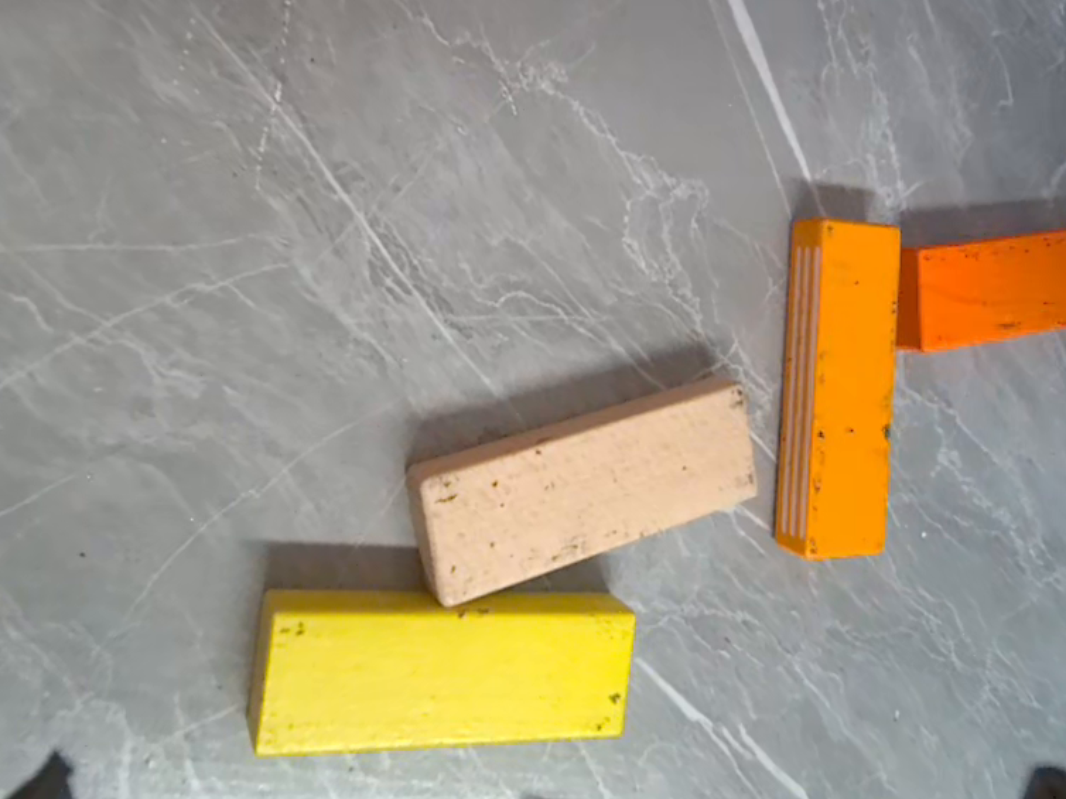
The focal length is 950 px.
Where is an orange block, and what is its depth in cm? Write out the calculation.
Location: (844, 256)
Opposite edges: (784, 387), (893, 393)
Size in pixels = √((893 - 784)² + (393 - 387)²) = 109 px
Physical size ≈ 3.1 cm
Distance from the camera = focal length × physical size / size in pixels = 950 × 3.1 / 109 = 27.0 cm
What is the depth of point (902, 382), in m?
0.287
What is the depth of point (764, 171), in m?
0.265
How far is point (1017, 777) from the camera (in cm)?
31.3
